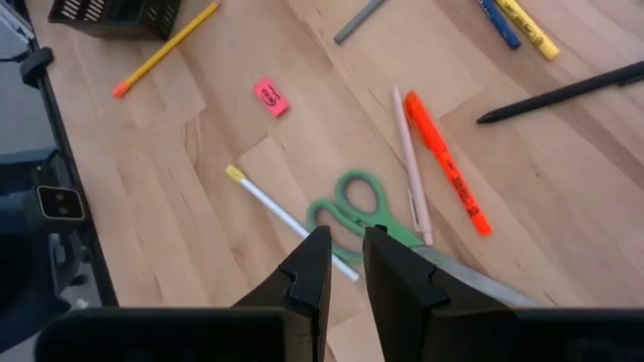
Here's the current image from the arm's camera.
Loading items starting from the right side of the image, is the black pen at column 627, row 74 loaded before or after the scissors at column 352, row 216?
=> before
If a tool sweeps the scissors rightward in the camera image, does the scissors get closer to the black pen at column 627, row 74?
=> yes
Would a block dropped immediately to the image-left of the white stick at column 235, row 174 crowd the space between the white stick at column 235, row 174 and the orange pen at column 419, row 119?
=> no
Which is horizontally closer to the image's left edge, the orange pen at column 419, row 119 or the white stick at column 235, row 174?
=> the white stick
